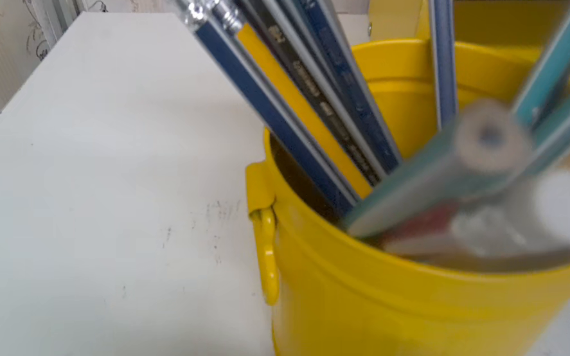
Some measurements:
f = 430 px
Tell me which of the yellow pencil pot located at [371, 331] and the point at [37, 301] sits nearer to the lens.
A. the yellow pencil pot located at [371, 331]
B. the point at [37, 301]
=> A
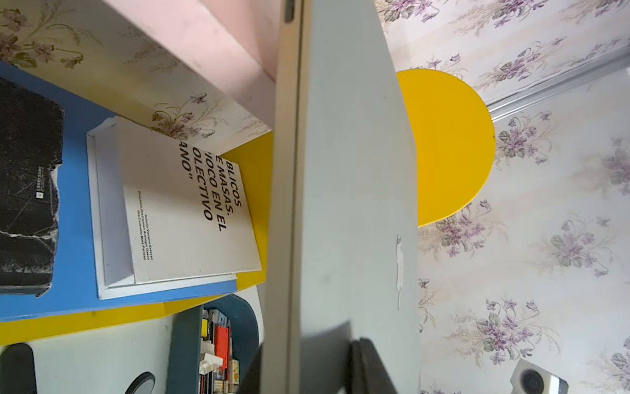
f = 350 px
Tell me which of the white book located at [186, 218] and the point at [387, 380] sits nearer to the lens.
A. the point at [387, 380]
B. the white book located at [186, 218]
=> A
